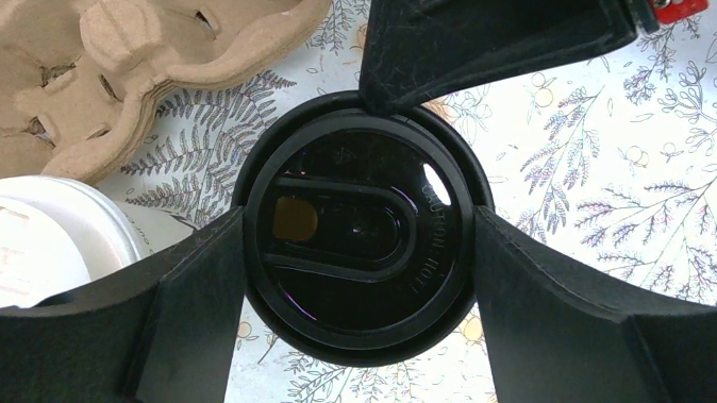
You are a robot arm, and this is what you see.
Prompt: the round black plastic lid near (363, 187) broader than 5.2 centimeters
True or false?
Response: True

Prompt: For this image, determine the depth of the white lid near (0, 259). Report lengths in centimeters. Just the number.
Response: 14.4

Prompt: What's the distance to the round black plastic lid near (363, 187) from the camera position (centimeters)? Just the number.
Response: 13.8

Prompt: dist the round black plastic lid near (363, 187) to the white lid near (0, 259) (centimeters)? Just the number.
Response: 11.8

